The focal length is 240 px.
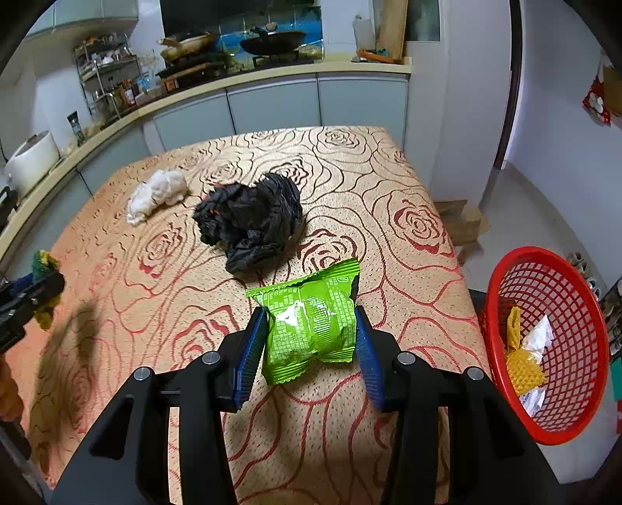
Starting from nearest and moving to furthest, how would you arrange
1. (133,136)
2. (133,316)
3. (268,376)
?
(268,376), (133,316), (133,136)

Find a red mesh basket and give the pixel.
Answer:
(544,342)

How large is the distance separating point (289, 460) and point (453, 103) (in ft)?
3.030

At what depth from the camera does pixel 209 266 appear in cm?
19.4

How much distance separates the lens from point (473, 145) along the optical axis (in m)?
0.681

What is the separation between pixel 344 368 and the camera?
130mm

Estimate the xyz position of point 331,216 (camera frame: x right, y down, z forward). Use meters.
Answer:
(0.021, -0.036, 0.223)

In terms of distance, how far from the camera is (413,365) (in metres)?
0.069

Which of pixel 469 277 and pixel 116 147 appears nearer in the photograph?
pixel 116 147

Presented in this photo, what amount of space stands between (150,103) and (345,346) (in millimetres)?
1254

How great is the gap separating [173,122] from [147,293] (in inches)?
38.48

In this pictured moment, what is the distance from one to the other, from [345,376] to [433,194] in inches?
37.18

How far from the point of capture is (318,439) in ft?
0.335

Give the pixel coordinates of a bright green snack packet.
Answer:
(311,326)

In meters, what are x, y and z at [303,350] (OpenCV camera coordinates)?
(-0.002, 0.041, 0.097)

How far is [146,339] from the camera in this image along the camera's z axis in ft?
0.489

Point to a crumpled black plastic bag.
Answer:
(251,220)

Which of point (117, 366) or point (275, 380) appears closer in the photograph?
point (275, 380)

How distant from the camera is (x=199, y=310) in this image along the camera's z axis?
0.542ft

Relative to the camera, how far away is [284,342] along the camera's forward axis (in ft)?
0.325
